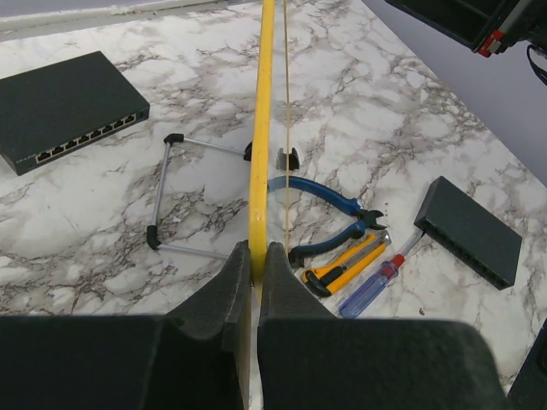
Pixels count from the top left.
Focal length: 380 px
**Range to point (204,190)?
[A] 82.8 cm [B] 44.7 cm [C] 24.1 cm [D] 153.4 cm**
B

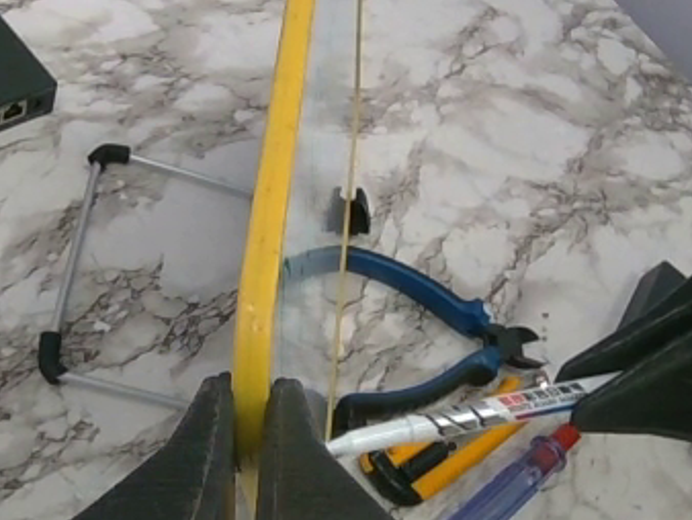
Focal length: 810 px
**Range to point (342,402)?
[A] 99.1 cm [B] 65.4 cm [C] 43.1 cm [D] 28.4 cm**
C

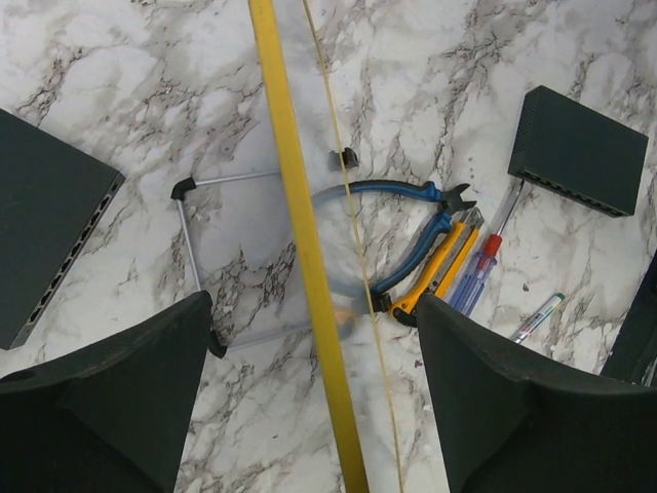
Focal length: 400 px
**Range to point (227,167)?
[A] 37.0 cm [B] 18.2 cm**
A

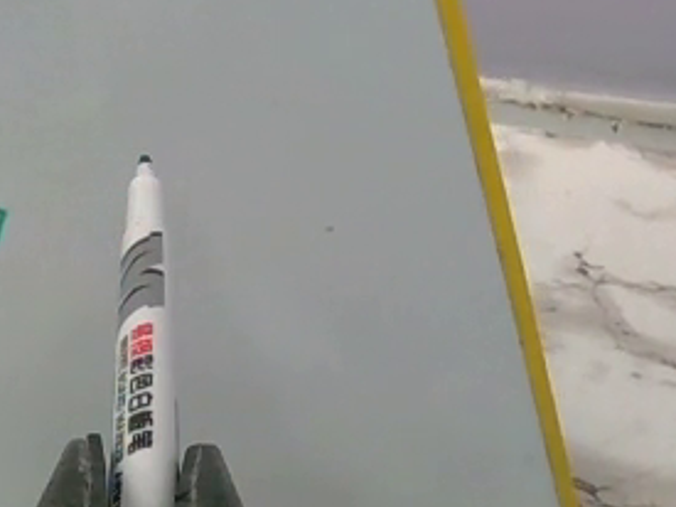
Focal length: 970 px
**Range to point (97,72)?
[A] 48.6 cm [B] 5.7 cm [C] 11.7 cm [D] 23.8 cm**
D

